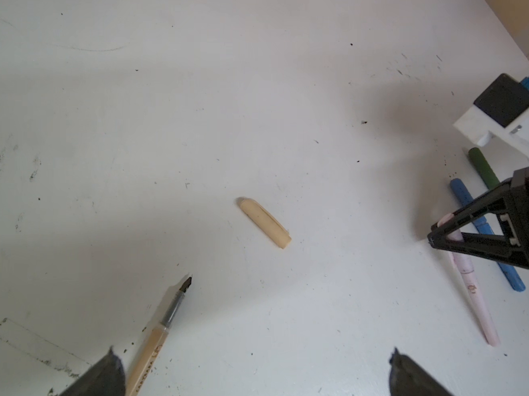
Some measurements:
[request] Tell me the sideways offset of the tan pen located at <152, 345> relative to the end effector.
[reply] left by 7.8 centimeters
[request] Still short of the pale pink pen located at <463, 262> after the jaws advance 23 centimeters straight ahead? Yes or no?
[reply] no
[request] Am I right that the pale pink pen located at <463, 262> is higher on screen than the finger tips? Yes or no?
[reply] yes
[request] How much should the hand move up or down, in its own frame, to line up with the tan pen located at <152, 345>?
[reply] down by 8.4 centimeters
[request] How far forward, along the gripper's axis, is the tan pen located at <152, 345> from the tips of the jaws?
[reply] 8.1 centimeters
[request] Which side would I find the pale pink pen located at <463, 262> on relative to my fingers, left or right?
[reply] right
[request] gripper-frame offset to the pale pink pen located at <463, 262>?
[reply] right by 22.3 centimeters, down by 8.2 centimeters, forward by 17.4 centimeters
